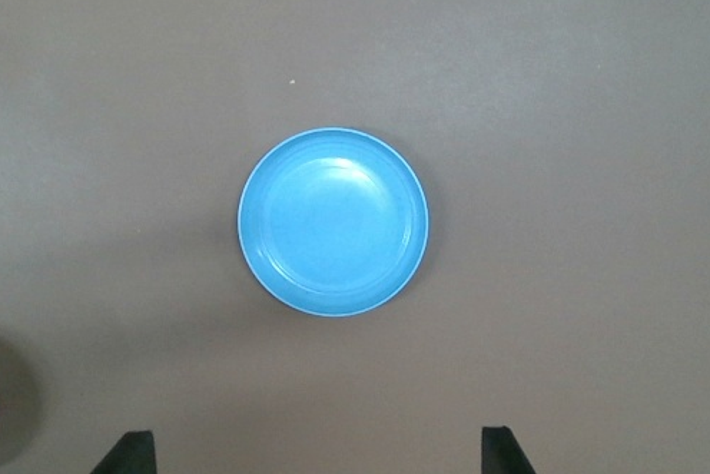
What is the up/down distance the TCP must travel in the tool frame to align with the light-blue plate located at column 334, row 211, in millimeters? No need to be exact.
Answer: 36 mm up
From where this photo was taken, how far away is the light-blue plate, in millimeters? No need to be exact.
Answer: 584 mm
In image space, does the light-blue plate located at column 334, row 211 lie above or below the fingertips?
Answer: above
